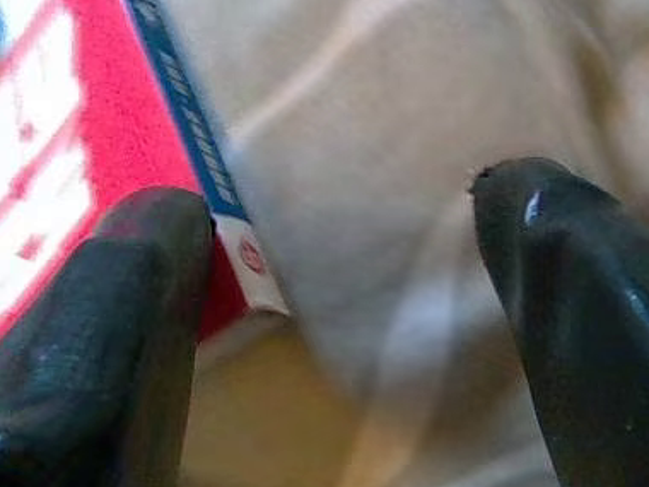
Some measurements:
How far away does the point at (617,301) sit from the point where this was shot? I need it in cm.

Roughly 6.4 cm.

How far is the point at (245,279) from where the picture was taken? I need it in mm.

Roughly 103 mm from the viewpoint.

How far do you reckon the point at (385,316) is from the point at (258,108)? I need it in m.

Straight line: 0.040 m.

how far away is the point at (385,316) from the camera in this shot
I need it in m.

Somewhere near 0.109 m.

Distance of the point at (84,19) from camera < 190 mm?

Yes

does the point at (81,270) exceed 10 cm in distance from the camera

No

